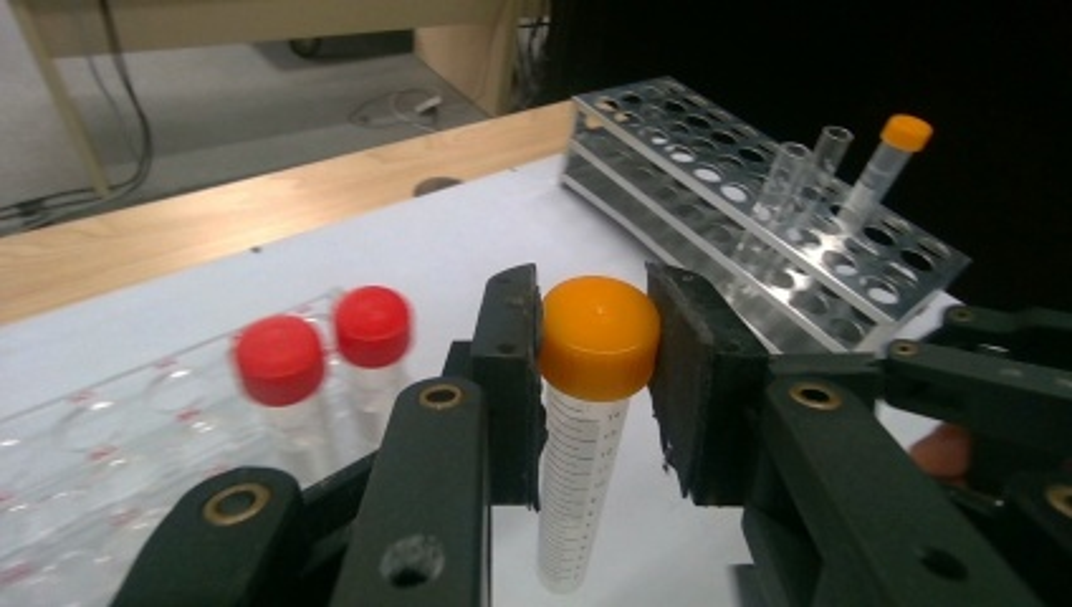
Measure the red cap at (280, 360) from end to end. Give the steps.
True size ≈ 2.1 cm
Edge pixels: (268, 320), (293, 402)
Size in the image = sqrt((293 - 268)^2 + (402 - 320)^2) = 86 px
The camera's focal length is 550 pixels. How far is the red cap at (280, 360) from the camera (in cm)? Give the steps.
Distance from the camera = focal length * true size / size in the image = 550 * 2.1 / 86 = 13.4 cm
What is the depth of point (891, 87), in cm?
83.8
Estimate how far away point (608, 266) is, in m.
0.38
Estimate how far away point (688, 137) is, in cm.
36.5
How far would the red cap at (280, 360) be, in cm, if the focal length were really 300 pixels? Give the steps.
Distance from the camera = focal length * true size / size in the image = 300 * 2.1 / 86 = 7.3 cm
